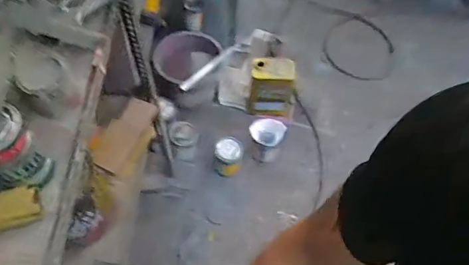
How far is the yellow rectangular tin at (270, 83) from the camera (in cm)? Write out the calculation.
Edge pixels: (270, 57), (270, 115)
True span ≈ 23.2 cm
Apparent span = 115 - 57 = 58 px
Focal length ≈ 420 px
Distance = focal length * true span / apparent span = 420 * 23.2 / 58 = 168.0 cm
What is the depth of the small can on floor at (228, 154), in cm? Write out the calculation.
Edge pixels: (228, 136), (228, 176)
True span ≈ 14.4 cm
Apparent span = 176 - 136 = 40 px
Distance = focal length * true span / apparent span = 420 * 14.4 / 40 = 151.2 cm
